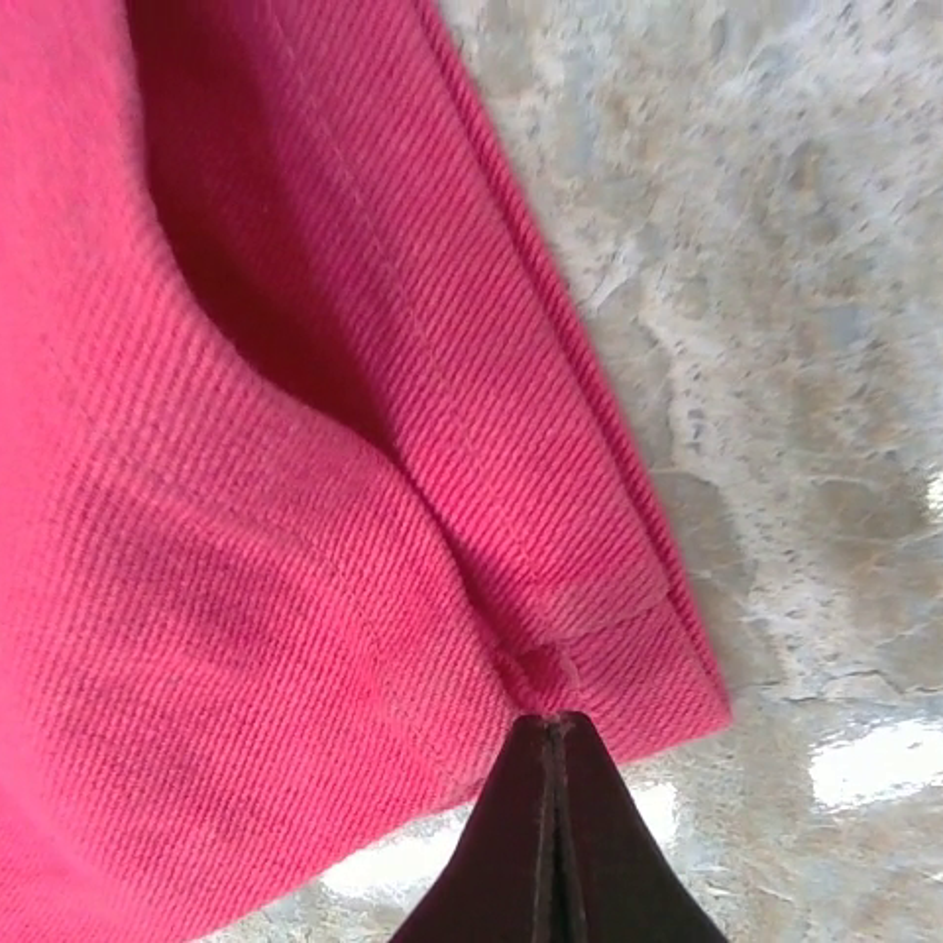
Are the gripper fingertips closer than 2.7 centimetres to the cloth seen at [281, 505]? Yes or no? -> no
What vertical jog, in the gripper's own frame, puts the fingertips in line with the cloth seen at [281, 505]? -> up by 2.8 centimetres
